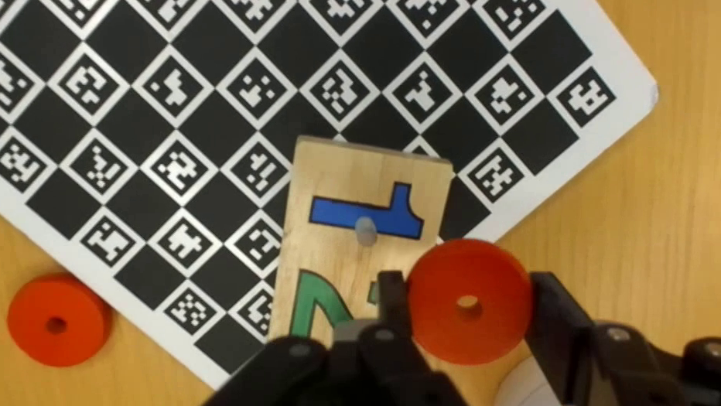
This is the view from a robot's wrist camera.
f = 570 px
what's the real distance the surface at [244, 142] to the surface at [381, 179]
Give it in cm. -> 5.0 centimetres.
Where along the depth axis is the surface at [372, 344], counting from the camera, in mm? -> 121 millimetres.
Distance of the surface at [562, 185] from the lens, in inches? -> 8.1 inches.
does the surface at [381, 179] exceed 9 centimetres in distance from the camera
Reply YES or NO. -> YES.
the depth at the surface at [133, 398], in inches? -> 9.2 inches.
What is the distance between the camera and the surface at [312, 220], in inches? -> 7.6 inches.
